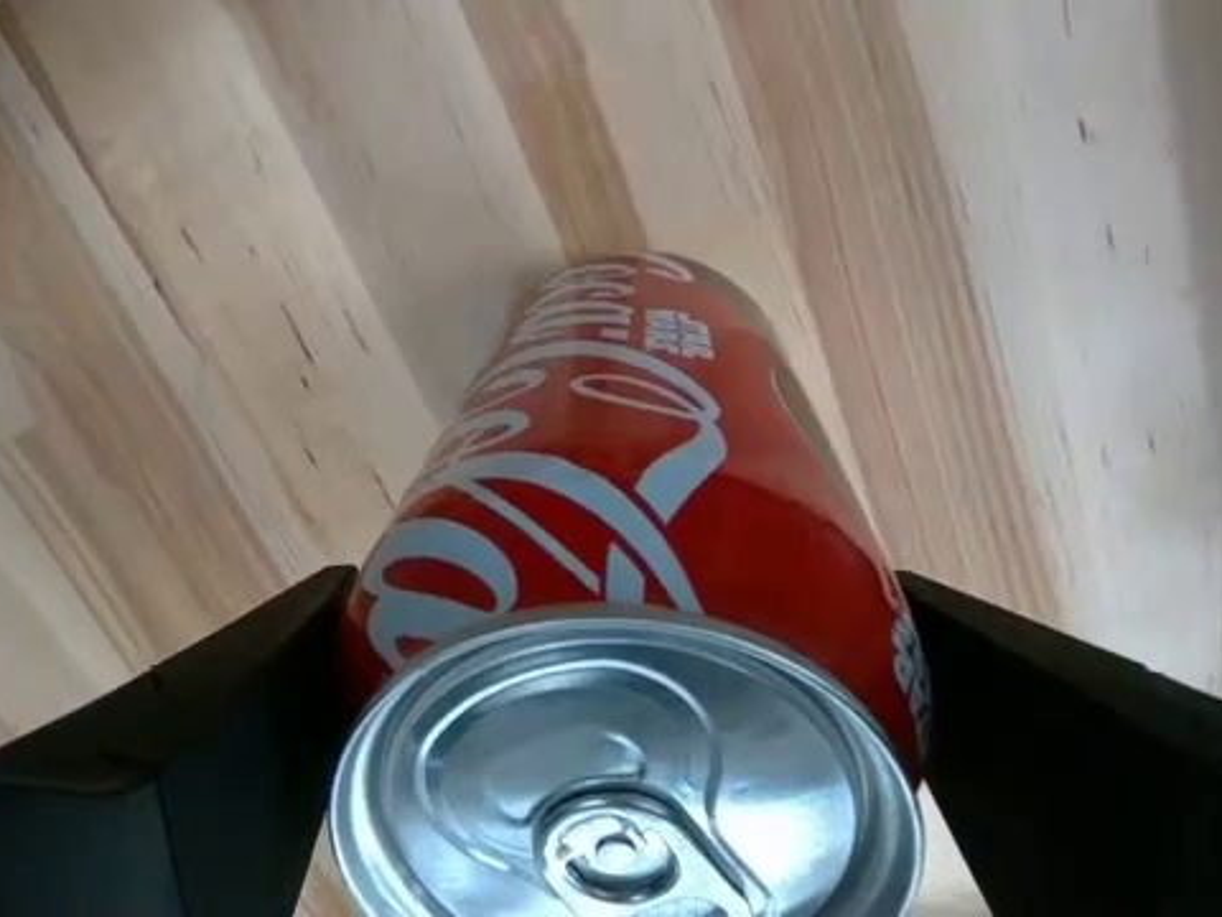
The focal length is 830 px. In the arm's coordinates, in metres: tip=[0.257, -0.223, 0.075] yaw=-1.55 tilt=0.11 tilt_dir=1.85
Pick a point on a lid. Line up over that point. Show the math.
Lid: pixel (609, 765)
Where the gripper would land: (640, 598)
Offset right in the image ≈ -0.003 m
Offset up in the image ≈ 0.006 m (measured in the arm's xy plane; from this camera angle, the point appears below the landing spot)
Image right, in the arm's axes = (cos(yaw), sin(yaw)) = (cos(-1.55), sin(-1.55)) = (0.021, -1.000)
Image up, in the arm's axes = (-sin(yaw), cos(yaw)) = (1.000, 0.021)
Move = offset right · image right + offset up · image up = -0.003 · (0.021, -1.000) + 0.006 · (1.000, 0.021) = (0.006, 0.003) m
New position = tip + move = (0.257, -0.223) + (0.006, 0.003) = (0.263, -0.220) m
Length of the move = √(0.006² + 0.003²) = 0.007 m
Lined up before the move (within 0.02 m)? 0.007 < 0.02, so yes
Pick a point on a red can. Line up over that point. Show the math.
Red can: pixel (632, 482)
Where the gripper would land: (640, 598)
Offset right in the image ≈ -0.001 m
Offset up in the image ≈ 0.027 m
Image right, in the arm's axes = (cos(yaw), sin(yaw)) = (cos(-1.55), sin(-1.55)) = (0.021, -1.000)
Image up, in the arm's axes = (-sin(yaw), cos(yaw)) = (1.000, 0.021)
Move = offset right · image right + offset up · image up = -0.001 · (0.021, -1.000) + 0.027 · (1.000, 0.021) = (0.027, 0.002) m
New position = tip + move = (0.257, -0.223) + (0.027, 0.002) = (0.284, -0.221) m
Length of the move = √(0.027² + 0.002²) = 0.027 m
Lined up before the move (within 0.02 m)? 0.027 ≥ 0.02, so no
